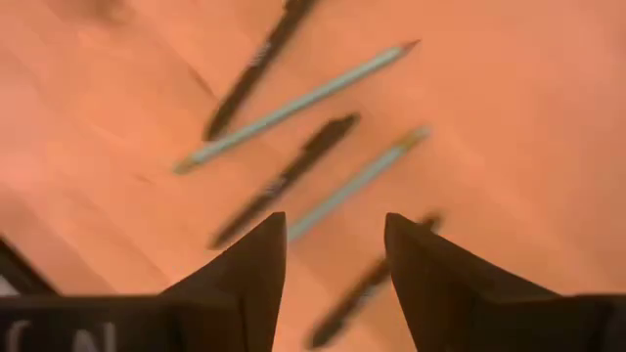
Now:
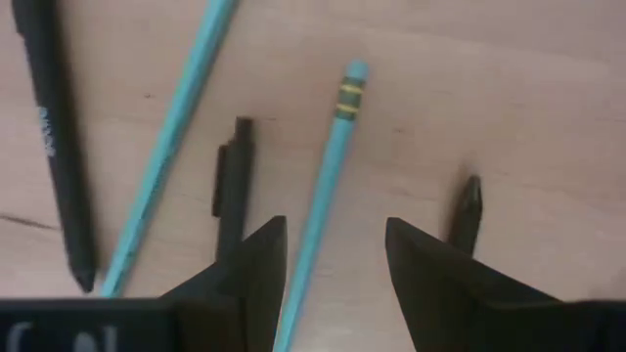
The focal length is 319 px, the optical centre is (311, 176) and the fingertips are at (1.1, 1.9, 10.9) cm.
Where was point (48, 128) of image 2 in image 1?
[263, 53]
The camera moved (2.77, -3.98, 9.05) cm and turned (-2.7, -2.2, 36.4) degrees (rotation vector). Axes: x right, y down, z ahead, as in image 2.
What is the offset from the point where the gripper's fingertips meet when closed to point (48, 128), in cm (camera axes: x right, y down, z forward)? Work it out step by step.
In image 1: (263, 53)
Lens distortion: small
Corrected for the turn = (263, 53) rotated by (2.7, 2.2, -36.4) degrees = (205, 87)
Parallax in x = 205 - 48 = 157 px
Pixels from centre = 205 - 311 = -106 px
Depth = (focal length * move right - pixels from centre * move ahead) / parallax = (319 * 2.77 - (-106) * 9.05) / 157 = (883.63 - (-959.3)) / 157 = 1842.93 / 157 = 11.7 cm
Right of the camera ≈ -9.8 cm
Down from the camera ≈ -1.8 cm
Offset = (right, down, depth) - fingertips = (-9.8, -1.8, 11.7) - (1.1, 1.9, 10.9) = (-10.9, -3.7, 0.8) cm
If I closed now, would that point be between the fingertips? no
